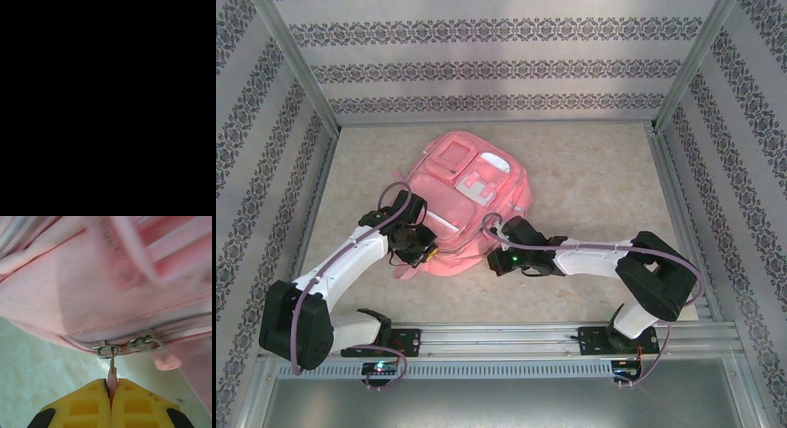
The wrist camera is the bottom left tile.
- pixel (93, 372) distance from lens: 14.3 cm.
- pixel (137, 396) distance from viewpoint: 7.1 cm.
- pixel (98, 407) distance from pixel (10, 416): 18.2 cm.
- distant one of pixel (10, 416), pixel (193, 413): Pixel (10, 416).
- pixel (188, 353) observed depth: 10.7 cm.
